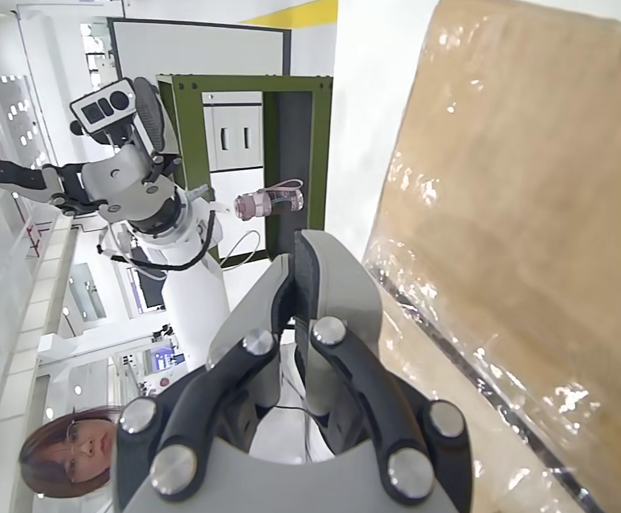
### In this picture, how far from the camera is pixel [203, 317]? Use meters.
Roughly 0.405 meters from the viewpoint.

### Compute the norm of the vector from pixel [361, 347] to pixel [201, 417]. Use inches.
roughly 1.6 inches

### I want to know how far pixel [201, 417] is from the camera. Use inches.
2.5 inches.

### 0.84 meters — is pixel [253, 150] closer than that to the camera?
No

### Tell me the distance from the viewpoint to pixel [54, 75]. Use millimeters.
It's about 4667 millimeters away.

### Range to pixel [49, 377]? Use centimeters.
That's 441.7 centimeters.

